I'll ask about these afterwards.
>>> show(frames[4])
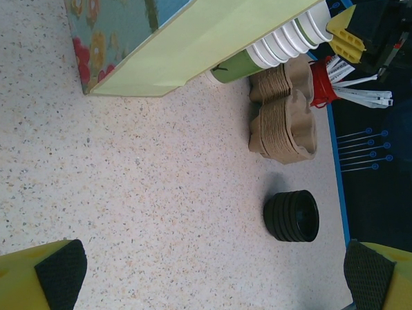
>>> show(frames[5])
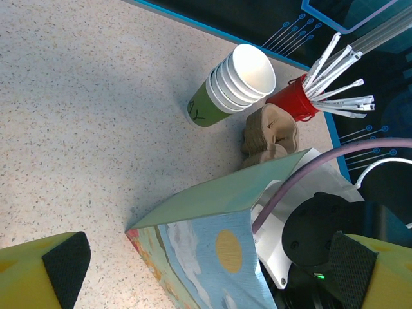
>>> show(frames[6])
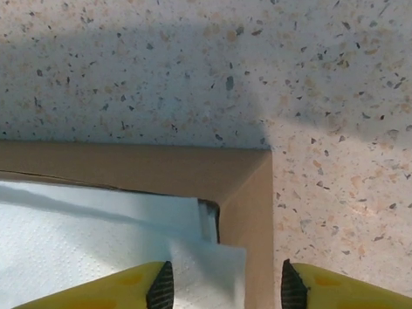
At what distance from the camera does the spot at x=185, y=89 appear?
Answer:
~14.2cm
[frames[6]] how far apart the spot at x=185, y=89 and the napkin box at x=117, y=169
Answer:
~4.7cm
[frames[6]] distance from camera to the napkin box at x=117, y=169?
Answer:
~11.4cm
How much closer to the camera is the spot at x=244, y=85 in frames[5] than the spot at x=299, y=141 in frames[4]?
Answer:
12.8cm
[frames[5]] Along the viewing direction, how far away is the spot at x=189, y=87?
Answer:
~53.2cm
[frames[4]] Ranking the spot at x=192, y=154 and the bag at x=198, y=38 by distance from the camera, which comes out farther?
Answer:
the spot at x=192, y=154
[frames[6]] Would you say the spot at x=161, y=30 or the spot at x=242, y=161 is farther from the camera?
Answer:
the spot at x=161, y=30
